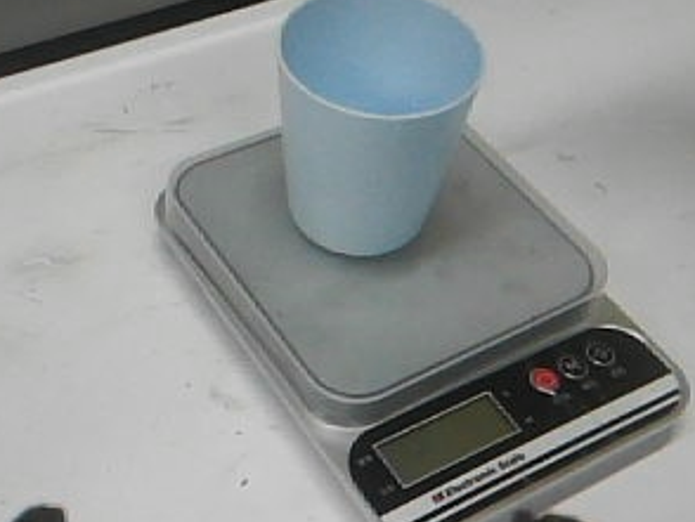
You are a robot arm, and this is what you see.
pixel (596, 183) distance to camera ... 568 mm.
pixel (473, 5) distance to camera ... 662 mm.
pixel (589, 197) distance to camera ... 559 mm.
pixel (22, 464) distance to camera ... 425 mm.
